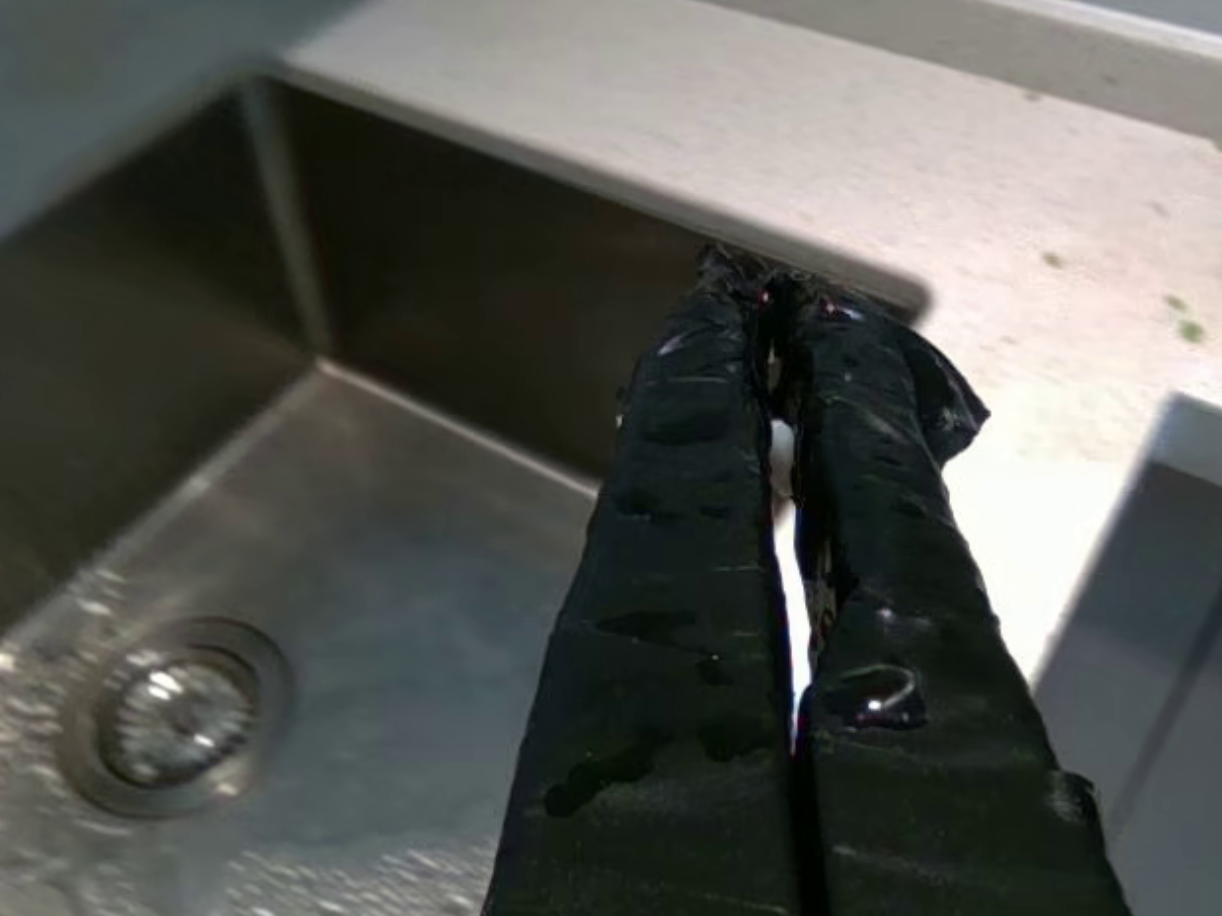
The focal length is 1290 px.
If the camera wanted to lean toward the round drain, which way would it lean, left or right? Left
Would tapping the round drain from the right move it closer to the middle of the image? No
